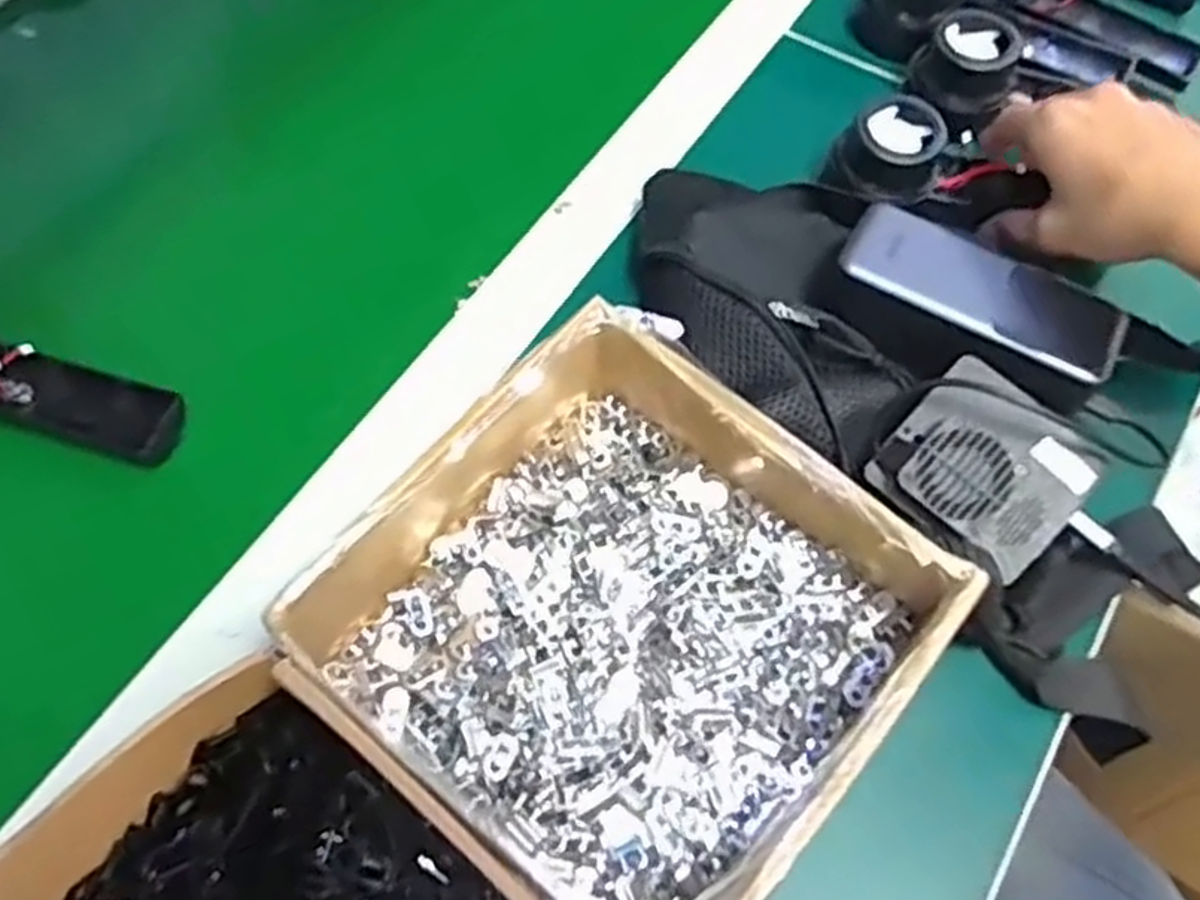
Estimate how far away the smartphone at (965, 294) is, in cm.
45.7
